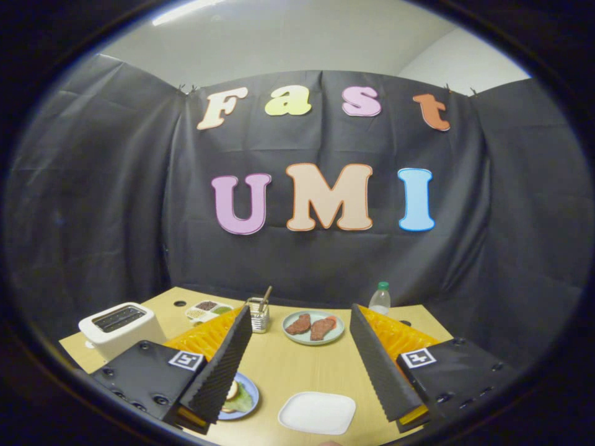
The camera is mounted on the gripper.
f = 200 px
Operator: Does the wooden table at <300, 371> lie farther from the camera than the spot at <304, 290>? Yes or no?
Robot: No.
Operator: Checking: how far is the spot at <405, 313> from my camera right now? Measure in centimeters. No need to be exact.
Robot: About 66 cm.
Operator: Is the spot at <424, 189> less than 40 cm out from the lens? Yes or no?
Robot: No.
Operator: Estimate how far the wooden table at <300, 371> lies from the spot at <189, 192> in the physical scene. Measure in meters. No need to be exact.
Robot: About 1.00 m.
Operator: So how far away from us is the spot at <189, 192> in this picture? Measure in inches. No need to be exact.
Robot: About 37 in.
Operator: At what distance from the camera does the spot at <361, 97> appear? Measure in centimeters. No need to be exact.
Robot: About 77 cm.
